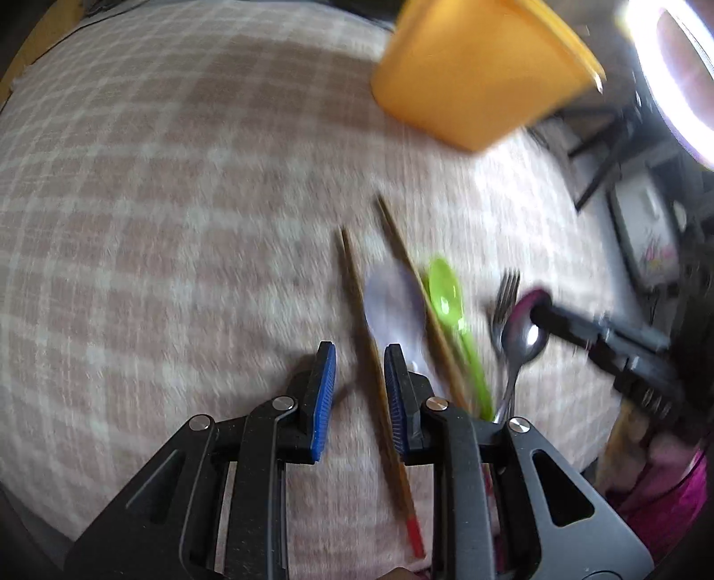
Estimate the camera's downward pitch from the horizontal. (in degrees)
66

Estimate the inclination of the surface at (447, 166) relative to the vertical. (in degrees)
90

